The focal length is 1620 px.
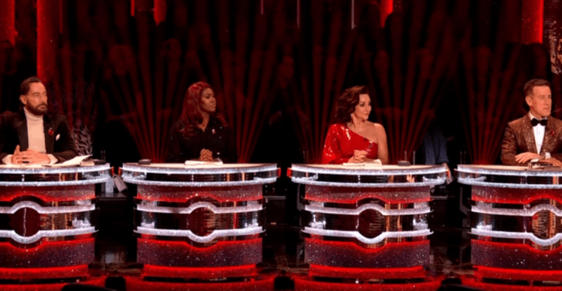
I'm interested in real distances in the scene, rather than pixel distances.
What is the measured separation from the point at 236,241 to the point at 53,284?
4.59ft

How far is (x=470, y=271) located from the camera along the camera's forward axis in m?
12.4

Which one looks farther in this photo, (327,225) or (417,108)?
(417,108)

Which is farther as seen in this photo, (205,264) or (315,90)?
(315,90)

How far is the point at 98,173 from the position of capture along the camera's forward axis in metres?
12.2

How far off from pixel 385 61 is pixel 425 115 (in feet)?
2.84

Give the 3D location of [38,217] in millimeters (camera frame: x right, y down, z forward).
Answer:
(-1740, 519, 11674)

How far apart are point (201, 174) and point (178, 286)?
0.84 m

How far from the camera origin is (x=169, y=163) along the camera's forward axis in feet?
41.8

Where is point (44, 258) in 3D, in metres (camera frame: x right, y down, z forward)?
(-1.70, 0.81, 11.71)

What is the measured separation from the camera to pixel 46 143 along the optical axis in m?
12.6

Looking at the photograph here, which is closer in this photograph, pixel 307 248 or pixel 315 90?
pixel 307 248

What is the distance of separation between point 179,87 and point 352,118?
17.0 ft

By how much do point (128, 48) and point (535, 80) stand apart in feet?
22.4

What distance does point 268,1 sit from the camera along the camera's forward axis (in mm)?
20333

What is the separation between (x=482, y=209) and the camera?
12.1m

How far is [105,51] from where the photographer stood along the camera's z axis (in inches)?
747

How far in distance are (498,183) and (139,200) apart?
8.72 ft

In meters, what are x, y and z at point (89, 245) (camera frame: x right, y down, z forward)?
(-1.42, 0.74, 12.05)

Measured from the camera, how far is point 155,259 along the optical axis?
39.1 feet

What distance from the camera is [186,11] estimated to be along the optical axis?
66.1 ft
